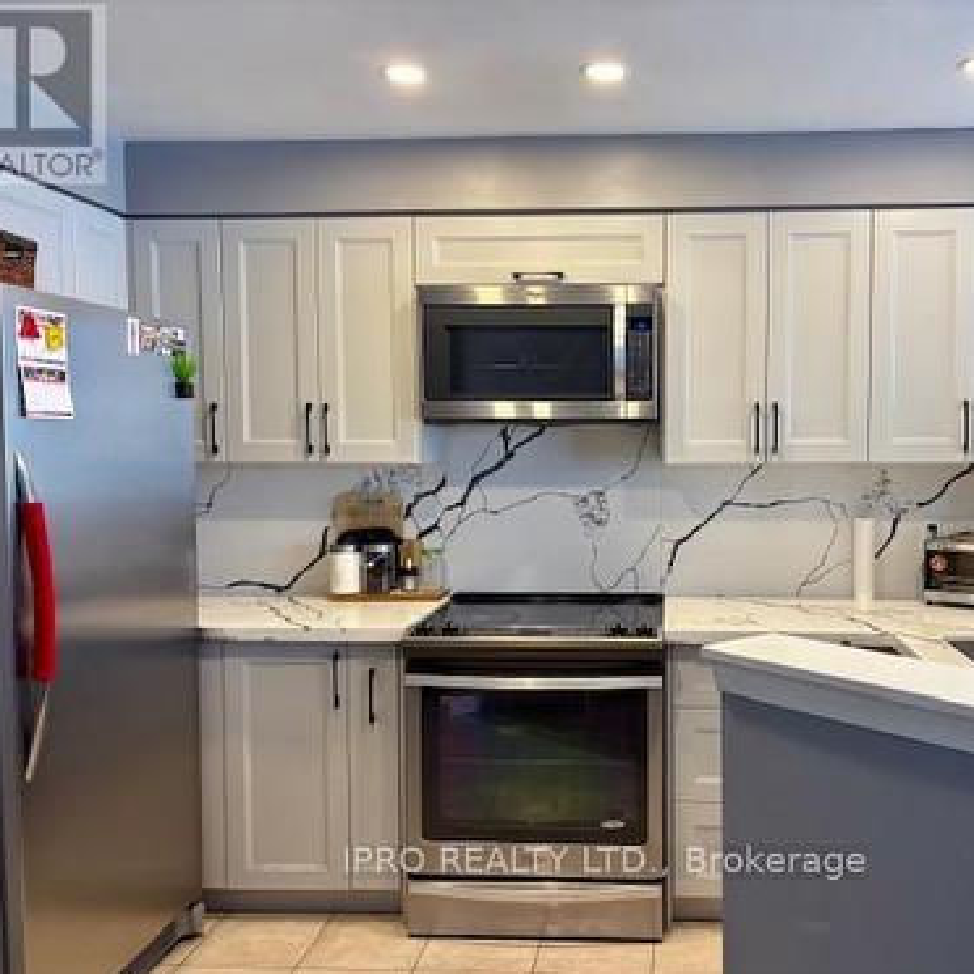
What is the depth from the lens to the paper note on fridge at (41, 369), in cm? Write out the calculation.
Edge pixels: (39, 307), (48, 419)
Actual size across the view ≈ 24.7 cm
Apparent size = √((48 - 39)² + (419 - 307)²) = 112 px
Focal length ≈ 940 px
Distance from the camera = focal length · actual size / apparent size = 940 · 24.7 / 112 = 207.3 cm
